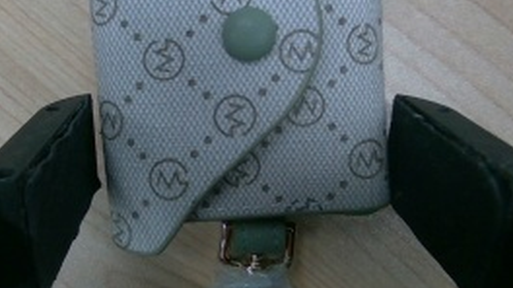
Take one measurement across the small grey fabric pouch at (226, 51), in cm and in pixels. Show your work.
Physical size ≈ 5.5 cm
Endpoints: (96, 57), (380, 46)
Size in pixels = √((380 − 96)² + (57 − 46)²) = 284 px
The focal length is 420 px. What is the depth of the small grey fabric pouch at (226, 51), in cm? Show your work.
Depth = focal length × physical size / size in pixels = 420 × 5.5 / 284 = 8.1 cm
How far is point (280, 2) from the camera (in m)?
0.078
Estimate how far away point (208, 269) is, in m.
0.111
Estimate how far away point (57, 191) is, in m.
0.073
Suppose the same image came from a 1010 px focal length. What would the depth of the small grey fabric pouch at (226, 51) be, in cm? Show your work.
Depth = focal length × physical size / size in pixels = 1010 × 5.5 / 284 = 19.6 cm
